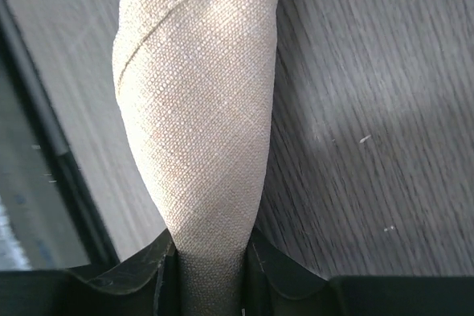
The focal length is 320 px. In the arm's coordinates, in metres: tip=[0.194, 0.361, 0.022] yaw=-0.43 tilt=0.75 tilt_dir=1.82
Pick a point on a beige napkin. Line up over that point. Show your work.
Beige napkin: pixel (193, 62)
Going straight down, the gripper lands at: (224, 221)
Error right in the image: about 0.012 m (measured parallel to the ground, though from here the point appears left of the landing spot)
Error up in the image: about 0.070 m
Image right, in the arm's axes = (cos(yaw), sin(yaw)) = (cos(-0.43), sin(-0.43)) = (0.909, -0.417)
Image up, in the arm's axes = (-sin(yaw), cos(yaw)) = (0.417, 0.909)
Move = error right * image right + error up * image up = 0.012 * (0.909, -0.417) + 0.070 * (0.417, 0.909) = (0.040, 0.059) m
New position = tip + move = (0.194, 0.361) + (0.040, 0.059) = (0.234, 0.420) m
Distance to move = sqrt(0.040^2 + 0.059^2) = 0.071 m
Lined up before moving (within 0.02 m)? 0.071 >= 0.02, so no
